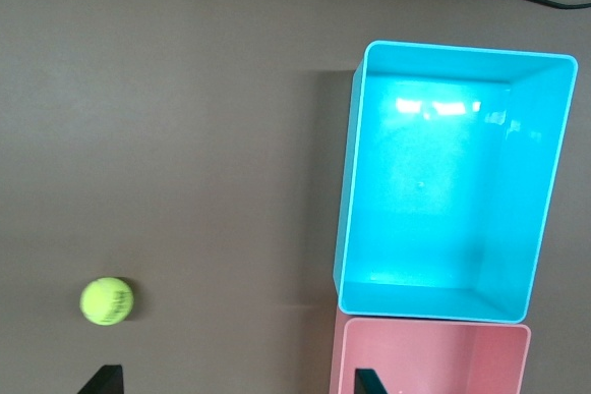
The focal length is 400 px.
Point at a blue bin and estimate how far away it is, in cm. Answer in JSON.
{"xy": [456, 134], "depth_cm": 54.8}
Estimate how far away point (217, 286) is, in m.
0.589
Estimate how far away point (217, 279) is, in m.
0.587
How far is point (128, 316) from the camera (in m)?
0.598
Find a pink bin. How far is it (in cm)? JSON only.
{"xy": [452, 373], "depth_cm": 61.4}
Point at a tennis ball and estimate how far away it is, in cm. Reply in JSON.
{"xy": [106, 299], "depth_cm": 53.7}
